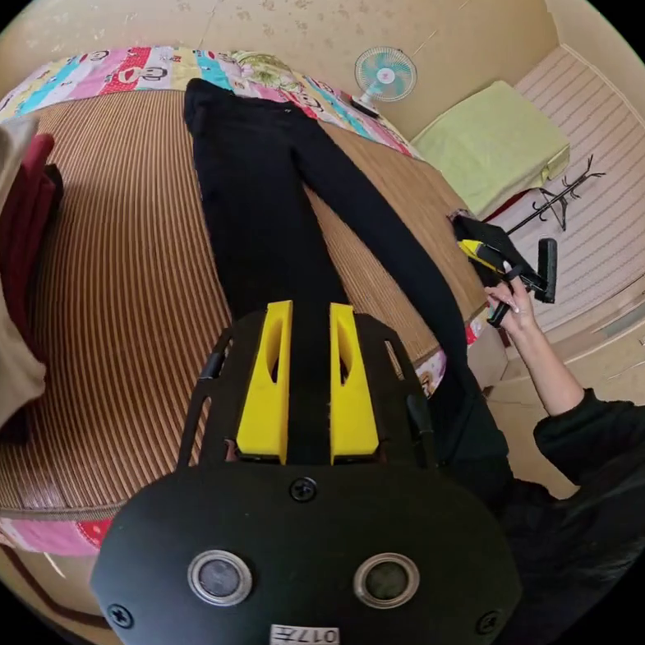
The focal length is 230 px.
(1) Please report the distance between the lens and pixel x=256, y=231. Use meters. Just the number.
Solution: 0.291
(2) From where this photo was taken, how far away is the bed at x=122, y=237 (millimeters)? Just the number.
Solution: 207
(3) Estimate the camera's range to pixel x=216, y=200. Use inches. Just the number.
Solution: 11.1
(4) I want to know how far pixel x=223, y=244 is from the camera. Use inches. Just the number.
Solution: 10.5
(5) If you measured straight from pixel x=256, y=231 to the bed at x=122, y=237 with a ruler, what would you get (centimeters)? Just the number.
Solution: 18.0
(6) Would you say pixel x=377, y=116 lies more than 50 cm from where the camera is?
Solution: yes
